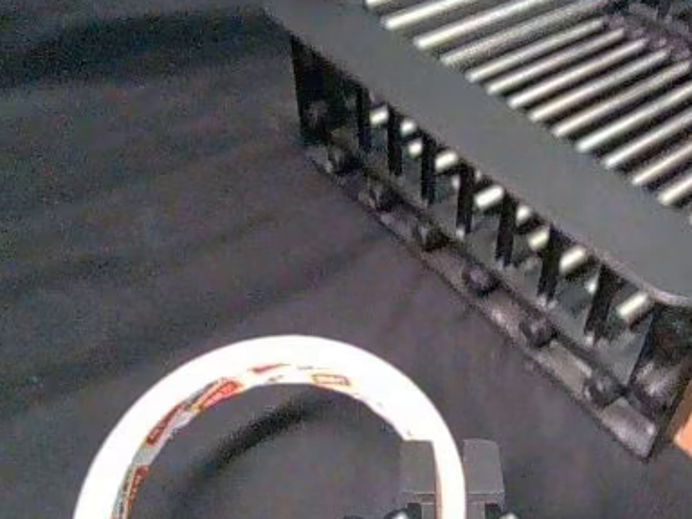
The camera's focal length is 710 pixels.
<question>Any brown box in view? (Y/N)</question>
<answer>N.</answer>
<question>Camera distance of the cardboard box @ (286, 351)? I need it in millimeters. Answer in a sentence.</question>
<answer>I'd need a view that shows the cardboard box, and this one doesn't.</answer>
<question>Tell me how far into the scene the spot at (141, 271) sits, measured from the camera. I need it in millimeters. Answer in a sentence.</question>
<answer>In camera coordinates, the spot at (141, 271) has a depth of 308mm.</answer>
<question>Find the white tape and give the pixel.</question>
<answer>(265, 354)</answer>
<question>What depth does the camera see the spot at (292, 145) at? I need it in millimeters. Answer in a sentence.</question>
<answer>Relative to the camera, the spot at (292, 145) sits at a depth of 364mm.</answer>
